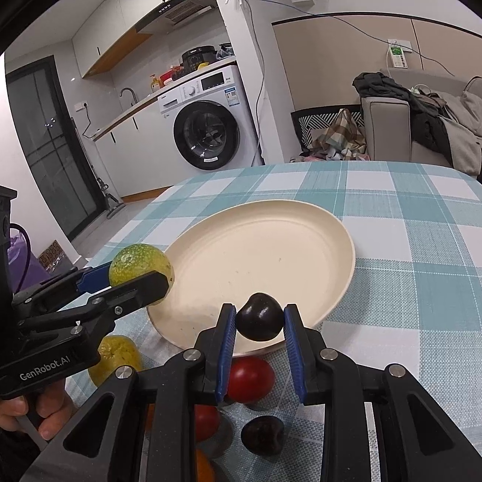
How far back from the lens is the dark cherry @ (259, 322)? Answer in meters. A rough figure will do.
0.11 m

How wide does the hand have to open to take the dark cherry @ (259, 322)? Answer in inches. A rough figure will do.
1 in

